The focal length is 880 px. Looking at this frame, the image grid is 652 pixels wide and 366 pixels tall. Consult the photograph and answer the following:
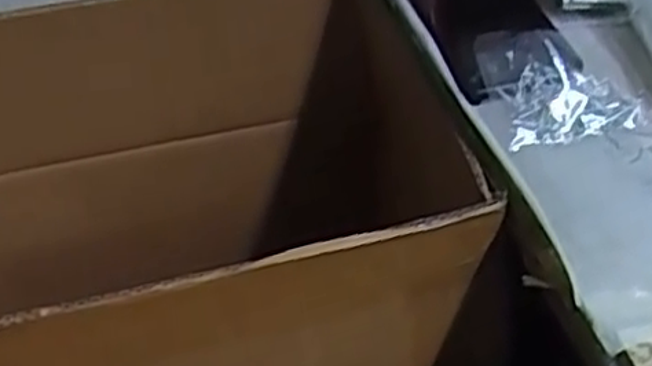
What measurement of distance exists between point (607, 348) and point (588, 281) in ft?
0.122

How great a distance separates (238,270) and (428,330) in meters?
0.145

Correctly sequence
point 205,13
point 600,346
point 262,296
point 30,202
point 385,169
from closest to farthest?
point 600,346, point 262,296, point 205,13, point 30,202, point 385,169

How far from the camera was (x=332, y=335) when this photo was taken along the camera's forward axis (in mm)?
521

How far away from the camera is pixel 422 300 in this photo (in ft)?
1.728

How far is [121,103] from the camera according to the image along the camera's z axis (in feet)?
2.524

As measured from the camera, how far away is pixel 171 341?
48.4 centimetres

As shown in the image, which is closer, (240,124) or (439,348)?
(439,348)

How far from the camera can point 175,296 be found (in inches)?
18.19

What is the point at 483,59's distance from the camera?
0.578 m

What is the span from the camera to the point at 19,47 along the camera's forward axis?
699 millimetres

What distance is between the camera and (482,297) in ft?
1.810

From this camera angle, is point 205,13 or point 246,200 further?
point 246,200

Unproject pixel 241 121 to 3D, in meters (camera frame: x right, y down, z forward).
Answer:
(-0.079, -0.057, 0.818)

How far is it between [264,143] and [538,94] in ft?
1.160

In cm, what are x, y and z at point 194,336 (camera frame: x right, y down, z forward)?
(-7.2, 8.5, 48.6)

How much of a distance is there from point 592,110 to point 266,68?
33.2cm

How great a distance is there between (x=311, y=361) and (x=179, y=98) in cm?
33.0

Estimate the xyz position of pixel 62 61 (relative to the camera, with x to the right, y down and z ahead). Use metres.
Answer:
(-0.217, -0.100, 0.722)

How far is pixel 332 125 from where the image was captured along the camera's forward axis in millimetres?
931

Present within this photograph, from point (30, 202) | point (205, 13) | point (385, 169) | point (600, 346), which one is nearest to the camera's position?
point (600, 346)

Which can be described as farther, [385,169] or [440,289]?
[385,169]

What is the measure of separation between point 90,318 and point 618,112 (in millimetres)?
333
